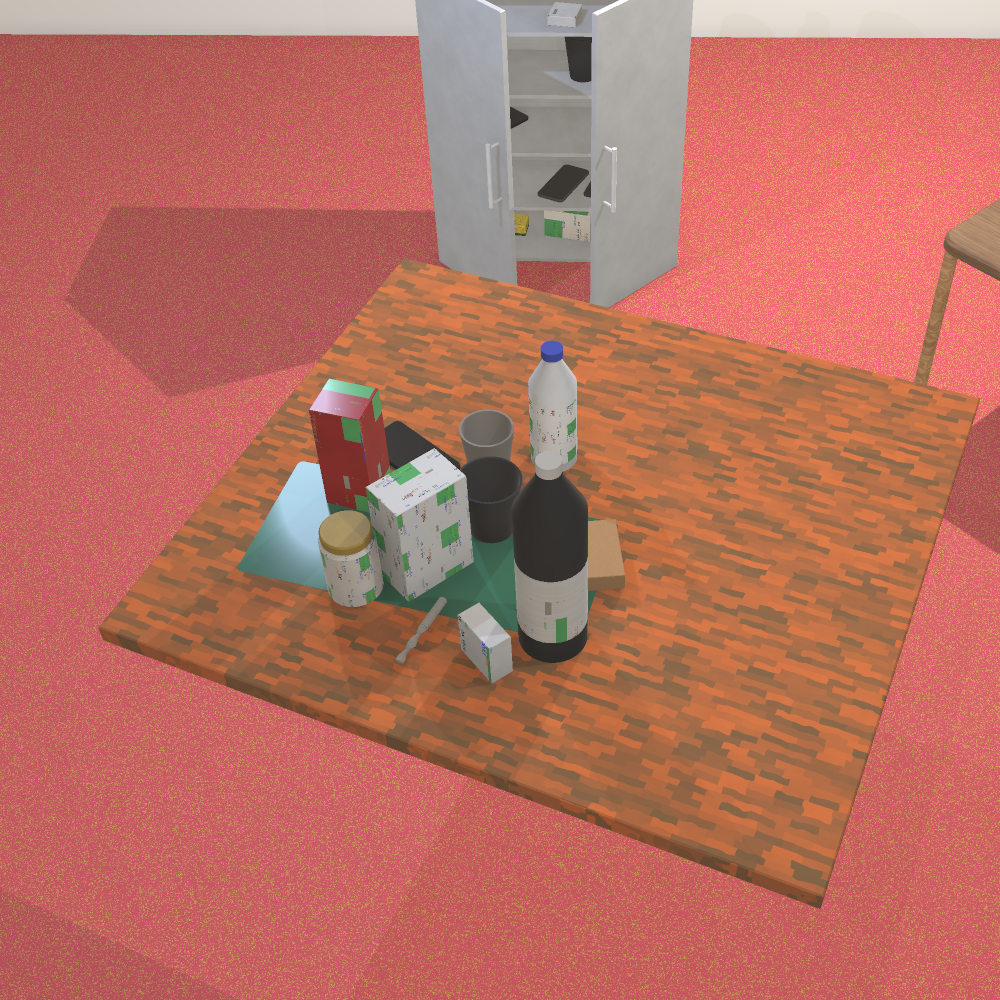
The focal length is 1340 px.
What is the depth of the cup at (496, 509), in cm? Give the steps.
True span ≈ 11.4 cm
Edges: (488, 456), (502, 540)
Span in pixels = √((502 - 488)² + (540 - 456)²) = 85 px
Depth = focal length · true span / span in pixels = 1340 · 11.4 / 85 = 179.7 cm
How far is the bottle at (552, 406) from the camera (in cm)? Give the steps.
True span ≈ 6.4 cm
Edges: (529, 406), (576, 406)
Span in pixels = 576 - 529 = 47 px
Depth = focal length · true span / span in pixels = 1340 · 6.4 / 47 = 182.5 cm
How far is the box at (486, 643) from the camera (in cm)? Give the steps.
True span ≈ 9.7 cm
Edges: (460, 614), (511, 671)
Span in pixels = √((511 - 460)² + (671 - 614)²) = 76 px
Depth = focal length · true span / span in pixels = 1340 · 9.7 / 76 = 171.0 cm
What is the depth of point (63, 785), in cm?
244.0
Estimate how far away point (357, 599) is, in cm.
173.6
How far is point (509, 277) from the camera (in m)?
3.267
